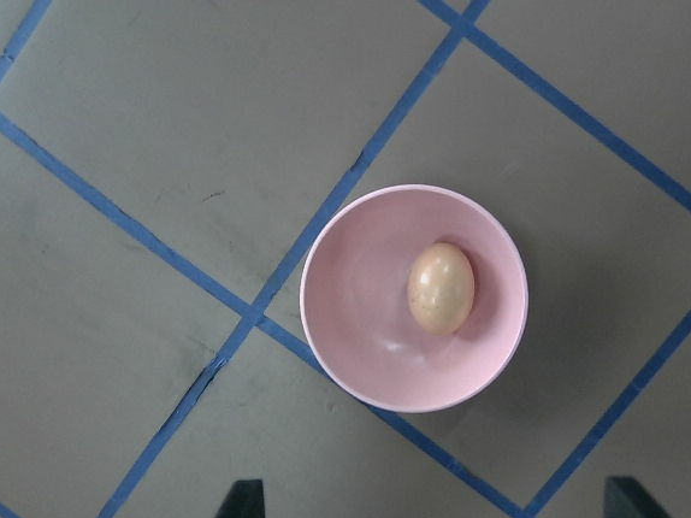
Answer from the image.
Should you shift left or right to be lined up with the egg? Tell me briefly.
Hmm, right.
Looking at this frame, how far are the fingertips from the pink bowl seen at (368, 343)? Tell me briefly.
Close to 8.5 inches.
distance camera the egg
Answer in a sentence.
The egg sits about 14.3 inches away.
